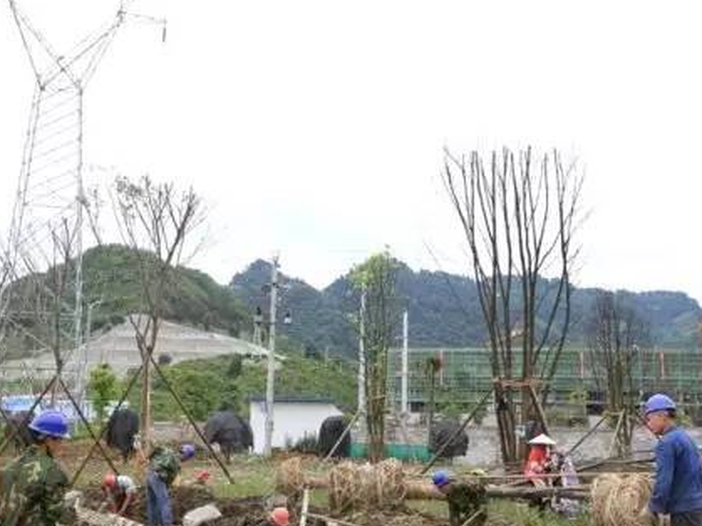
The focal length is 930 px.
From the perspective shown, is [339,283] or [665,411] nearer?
[665,411]

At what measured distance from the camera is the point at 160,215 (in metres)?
14.9

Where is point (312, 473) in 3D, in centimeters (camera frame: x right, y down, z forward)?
(-58, 316, 1397)

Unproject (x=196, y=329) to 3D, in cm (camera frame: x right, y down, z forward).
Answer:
(-987, 424, 5966)

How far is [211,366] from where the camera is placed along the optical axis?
46231 mm

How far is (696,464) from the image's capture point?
19.6 feet

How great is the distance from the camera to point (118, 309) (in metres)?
52.6

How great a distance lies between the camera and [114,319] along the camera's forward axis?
54.5m

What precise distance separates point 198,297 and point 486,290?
179ft

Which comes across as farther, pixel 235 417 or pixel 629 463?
pixel 235 417

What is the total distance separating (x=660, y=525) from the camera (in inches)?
314

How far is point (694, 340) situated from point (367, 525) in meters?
69.9

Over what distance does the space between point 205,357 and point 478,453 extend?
31467 millimetres

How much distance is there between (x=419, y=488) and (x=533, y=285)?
3.06 m

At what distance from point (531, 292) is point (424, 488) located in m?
2.90

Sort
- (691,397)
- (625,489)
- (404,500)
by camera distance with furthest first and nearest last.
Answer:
(691,397) > (404,500) > (625,489)

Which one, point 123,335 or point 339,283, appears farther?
point 339,283

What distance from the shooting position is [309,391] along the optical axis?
44264 mm

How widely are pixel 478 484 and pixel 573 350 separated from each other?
104ft

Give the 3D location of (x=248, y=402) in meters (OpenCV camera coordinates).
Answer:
(-4.16, 5.69, 37.87)

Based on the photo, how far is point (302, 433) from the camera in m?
31.1

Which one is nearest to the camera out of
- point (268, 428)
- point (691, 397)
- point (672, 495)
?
point (672, 495)

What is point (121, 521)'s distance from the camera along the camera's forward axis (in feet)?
35.9
